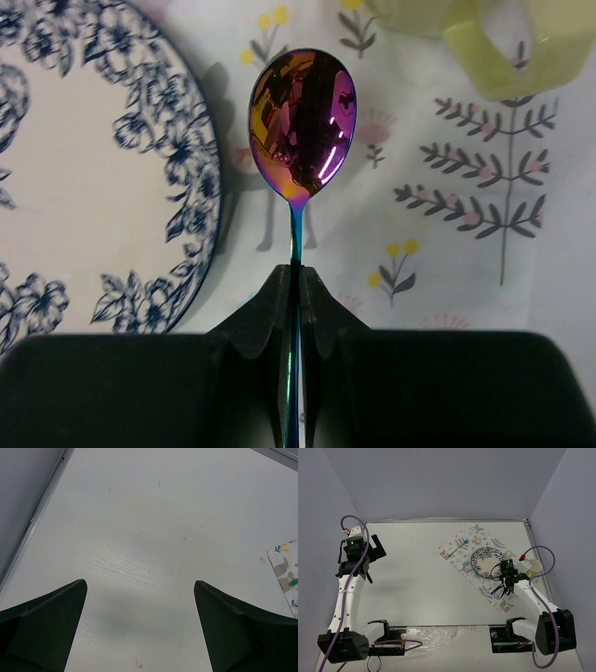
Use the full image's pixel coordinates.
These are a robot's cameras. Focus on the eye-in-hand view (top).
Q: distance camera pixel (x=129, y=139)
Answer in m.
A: 0.203 m.
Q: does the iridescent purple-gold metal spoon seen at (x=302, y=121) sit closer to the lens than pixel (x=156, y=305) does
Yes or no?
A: Yes.
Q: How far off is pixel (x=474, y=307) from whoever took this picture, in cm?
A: 18.9 cm.
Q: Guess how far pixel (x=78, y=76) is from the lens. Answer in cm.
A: 20.3 cm.
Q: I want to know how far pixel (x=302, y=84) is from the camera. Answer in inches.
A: 4.6 in.
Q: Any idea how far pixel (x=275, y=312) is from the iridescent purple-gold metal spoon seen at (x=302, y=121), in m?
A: 0.061 m.
